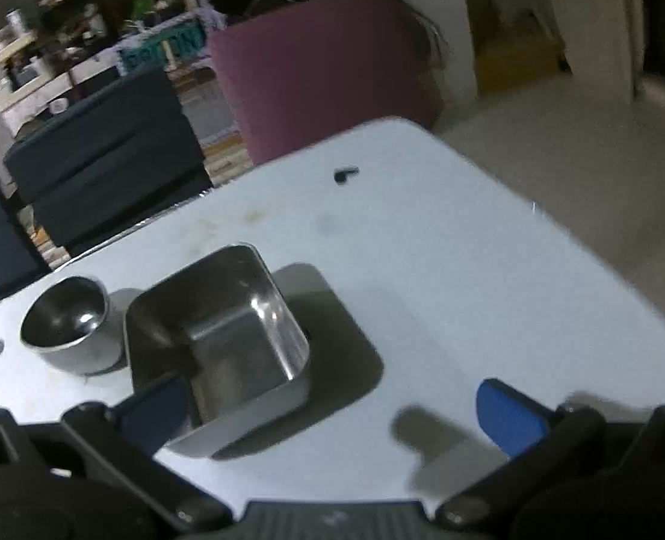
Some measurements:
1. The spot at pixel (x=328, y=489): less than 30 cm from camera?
yes
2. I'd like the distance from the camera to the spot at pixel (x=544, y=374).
21.7 cm
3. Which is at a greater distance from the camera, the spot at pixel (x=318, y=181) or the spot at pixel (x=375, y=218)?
the spot at pixel (x=318, y=181)
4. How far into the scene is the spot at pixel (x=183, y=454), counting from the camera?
21.3 cm
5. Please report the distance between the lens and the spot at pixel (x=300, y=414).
24.2 cm
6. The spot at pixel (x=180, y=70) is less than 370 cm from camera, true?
yes
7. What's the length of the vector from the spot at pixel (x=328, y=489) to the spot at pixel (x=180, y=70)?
186.2 cm
